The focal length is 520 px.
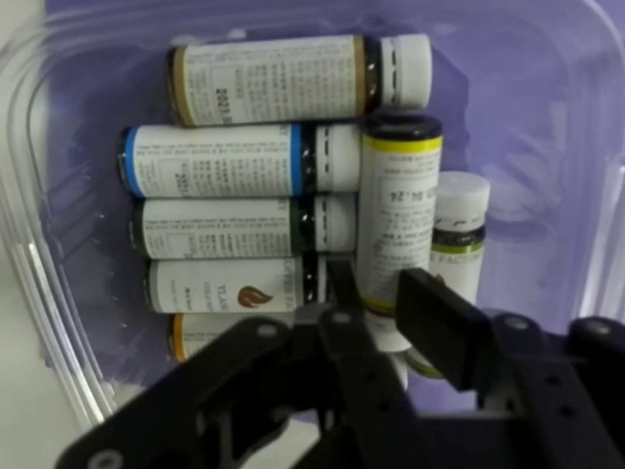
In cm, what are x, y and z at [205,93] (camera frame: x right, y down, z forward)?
(-3.2, -4.2, 15.5)

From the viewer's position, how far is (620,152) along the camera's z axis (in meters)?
0.18

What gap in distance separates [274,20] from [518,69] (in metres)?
0.08

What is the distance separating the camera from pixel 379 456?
0.247ft

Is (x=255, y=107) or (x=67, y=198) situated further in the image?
(x=67, y=198)

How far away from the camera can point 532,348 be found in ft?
0.38

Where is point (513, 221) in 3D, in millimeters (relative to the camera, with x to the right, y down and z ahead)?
(75, -5, 199)

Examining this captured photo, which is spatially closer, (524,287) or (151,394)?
(151,394)

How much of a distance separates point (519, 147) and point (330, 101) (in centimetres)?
7.3

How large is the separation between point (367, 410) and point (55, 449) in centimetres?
25.1

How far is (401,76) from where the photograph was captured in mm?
153

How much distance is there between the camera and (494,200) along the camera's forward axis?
0.640ft

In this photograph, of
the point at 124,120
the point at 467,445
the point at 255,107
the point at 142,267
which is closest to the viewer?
the point at 467,445

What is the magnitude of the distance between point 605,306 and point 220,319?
0.508ft

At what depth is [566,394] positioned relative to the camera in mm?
96

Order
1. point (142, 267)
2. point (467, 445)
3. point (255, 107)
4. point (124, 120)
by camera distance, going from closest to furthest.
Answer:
point (467, 445)
point (255, 107)
point (124, 120)
point (142, 267)

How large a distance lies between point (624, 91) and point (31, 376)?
0.27m

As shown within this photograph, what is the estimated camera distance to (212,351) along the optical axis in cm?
11.1

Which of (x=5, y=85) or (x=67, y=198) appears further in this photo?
(x=67, y=198)

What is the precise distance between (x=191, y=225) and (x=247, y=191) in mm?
23

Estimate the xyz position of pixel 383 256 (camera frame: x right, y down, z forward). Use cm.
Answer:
(2.3, 0.7, 17.0)

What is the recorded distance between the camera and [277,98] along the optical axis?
0.16 metres

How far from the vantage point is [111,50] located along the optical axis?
17.0 centimetres
